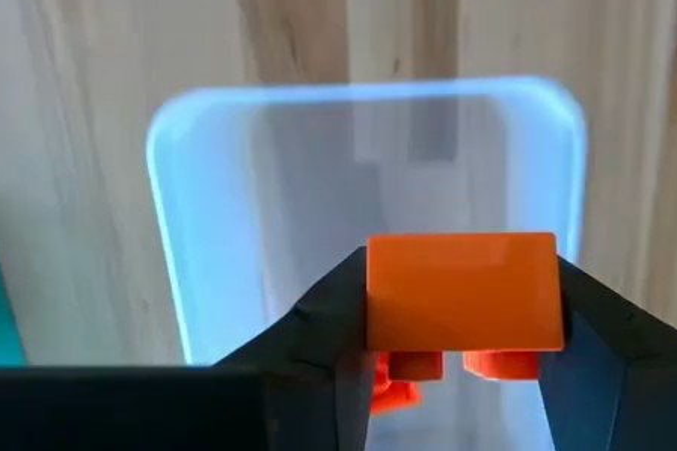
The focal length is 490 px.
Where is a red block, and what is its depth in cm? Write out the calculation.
Position in the image: (460, 288)
Edges: (367, 292), (558, 292)
Apparent size = 558 − 367 = 191 px
Real size ≈ 3.1 cm
Depth = focal length × real size ÷ apparent size = 490 × 3.1 ÷ 191 = 8.0 cm
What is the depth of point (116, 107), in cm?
20.8
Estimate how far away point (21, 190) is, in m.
0.217
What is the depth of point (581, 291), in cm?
8.2
